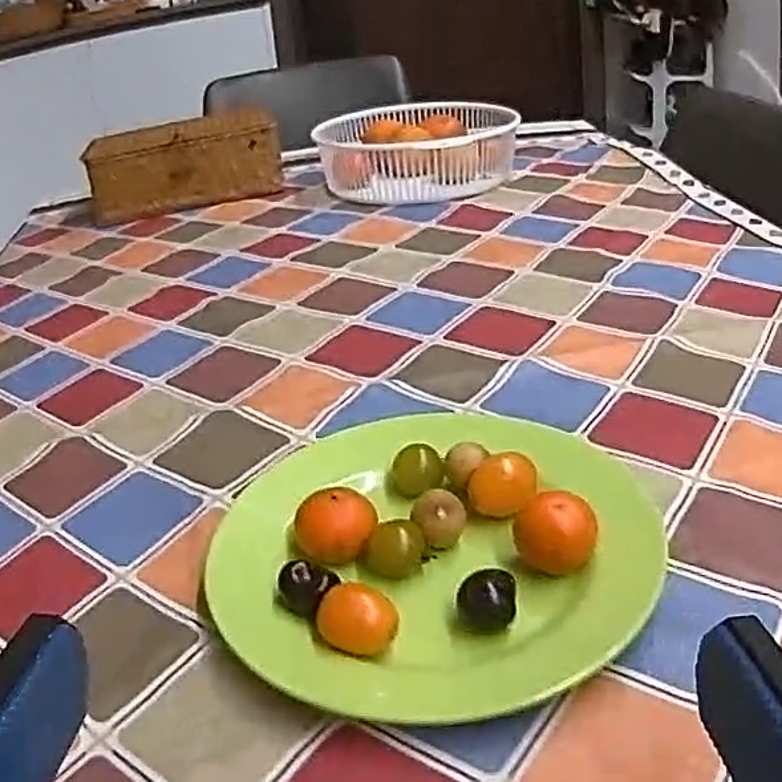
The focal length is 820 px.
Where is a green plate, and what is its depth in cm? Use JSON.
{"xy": [441, 673], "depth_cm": 32.6}
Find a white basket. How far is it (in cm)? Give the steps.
Position in the image: (434, 170)
Edges: (320, 157), (513, 148)
Size in the image = √((513 − 320)² + (157 − 148)²) = 193 px
Real size ≈ 22.9 cm
Depth = focal length × real size / size in the image = 820 × 22.9 / 193 = 97.3 cm
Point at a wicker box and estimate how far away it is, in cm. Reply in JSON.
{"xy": [213, 158], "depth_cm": 99.3}
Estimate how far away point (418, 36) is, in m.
2.354
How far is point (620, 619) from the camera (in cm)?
32.9
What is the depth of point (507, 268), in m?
0.728
